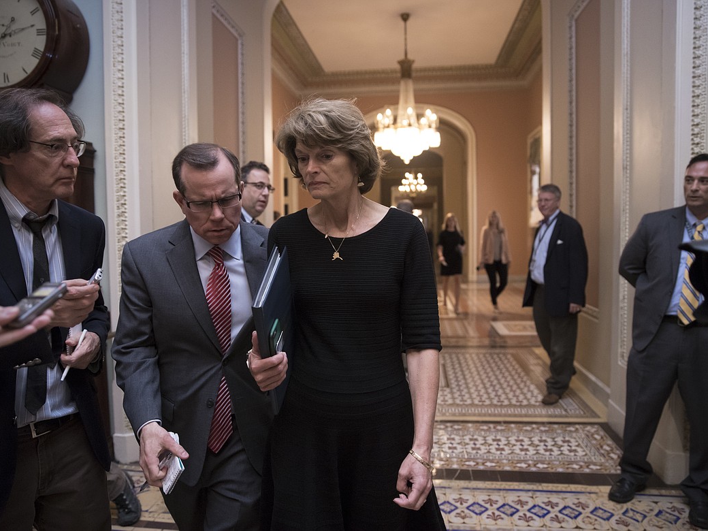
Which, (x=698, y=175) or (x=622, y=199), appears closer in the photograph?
(x=698, y=175)

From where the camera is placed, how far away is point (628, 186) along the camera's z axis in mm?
3998

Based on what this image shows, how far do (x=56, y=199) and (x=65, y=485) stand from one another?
881 millimetres

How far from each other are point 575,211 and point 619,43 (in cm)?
194

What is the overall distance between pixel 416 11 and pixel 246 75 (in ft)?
17.7

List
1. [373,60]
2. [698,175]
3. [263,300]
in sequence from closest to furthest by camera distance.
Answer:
[263,300] < [698,175] < [373,60]

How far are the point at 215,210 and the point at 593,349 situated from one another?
4.60 metres

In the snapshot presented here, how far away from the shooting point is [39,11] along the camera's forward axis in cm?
317

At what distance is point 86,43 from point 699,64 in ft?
12.5

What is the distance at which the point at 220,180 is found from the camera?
1576 mm

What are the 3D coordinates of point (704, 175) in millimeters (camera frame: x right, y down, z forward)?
(1923, -496, 2989)

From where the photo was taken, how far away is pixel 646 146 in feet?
12.2

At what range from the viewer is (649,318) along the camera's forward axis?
3.20 meters

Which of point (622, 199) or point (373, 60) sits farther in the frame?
point (373, 60)

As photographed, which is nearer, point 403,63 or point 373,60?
point 403,63

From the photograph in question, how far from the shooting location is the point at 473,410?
482 cm

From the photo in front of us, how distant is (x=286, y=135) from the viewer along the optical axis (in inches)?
57.5

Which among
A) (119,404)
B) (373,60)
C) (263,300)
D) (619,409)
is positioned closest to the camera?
(263,300)

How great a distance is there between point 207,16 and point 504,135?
1098 cm

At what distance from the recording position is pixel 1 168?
154 centimetres

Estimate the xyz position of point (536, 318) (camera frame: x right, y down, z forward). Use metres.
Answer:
(1.82, 0.53, 5.39)

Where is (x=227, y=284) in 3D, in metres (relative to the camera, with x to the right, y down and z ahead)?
(-0.40, 0.06, 1.69)

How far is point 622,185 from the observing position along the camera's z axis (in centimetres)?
404
